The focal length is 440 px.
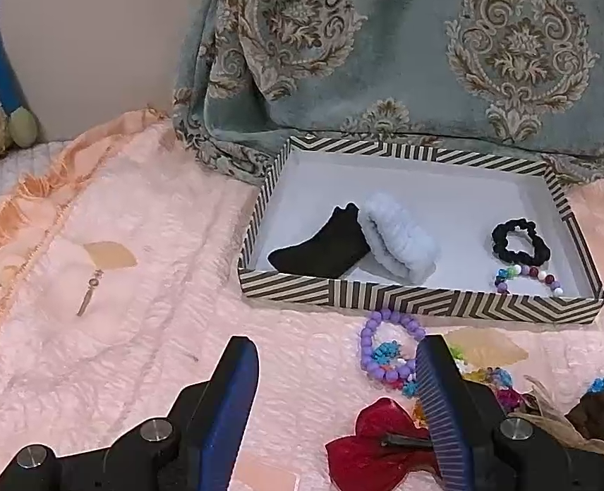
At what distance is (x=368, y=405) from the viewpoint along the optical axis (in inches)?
11.63

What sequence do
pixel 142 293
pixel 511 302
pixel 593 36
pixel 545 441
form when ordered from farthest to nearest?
pixel 593 36 > pixel 142 293 > pixel 511 302 > pixel 545 441

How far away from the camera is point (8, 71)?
638 mm

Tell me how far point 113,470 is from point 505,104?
22.51 inches

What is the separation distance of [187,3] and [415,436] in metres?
0.625

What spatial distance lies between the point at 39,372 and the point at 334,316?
0.260 meters

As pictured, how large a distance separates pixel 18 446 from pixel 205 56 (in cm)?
49.9

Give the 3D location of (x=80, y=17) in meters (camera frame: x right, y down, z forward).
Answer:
(-0.380, -0.374, 0.586)

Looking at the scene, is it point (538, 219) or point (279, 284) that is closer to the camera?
point (279, 284)

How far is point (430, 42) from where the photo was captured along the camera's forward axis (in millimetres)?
496

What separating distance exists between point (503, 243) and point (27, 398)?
46.1 cm

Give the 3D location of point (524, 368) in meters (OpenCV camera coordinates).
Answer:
(0.178, 0.102, 0.308)

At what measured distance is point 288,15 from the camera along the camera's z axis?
0.517 m

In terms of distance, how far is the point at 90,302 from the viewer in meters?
0.381

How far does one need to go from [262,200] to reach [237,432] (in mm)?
357

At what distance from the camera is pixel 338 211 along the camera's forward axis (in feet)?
1.386

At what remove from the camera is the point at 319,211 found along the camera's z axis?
46.6cm

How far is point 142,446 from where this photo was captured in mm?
72

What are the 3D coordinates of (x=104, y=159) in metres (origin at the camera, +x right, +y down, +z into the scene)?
(-0.278, -0.118, 0.552)

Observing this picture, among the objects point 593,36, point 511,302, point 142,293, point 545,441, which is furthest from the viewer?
point 593,36

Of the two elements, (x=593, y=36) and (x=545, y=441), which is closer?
(x=545, y=441)

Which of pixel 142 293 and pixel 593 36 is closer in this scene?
pixel 142 293

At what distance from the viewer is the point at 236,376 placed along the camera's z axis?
0.099 metres
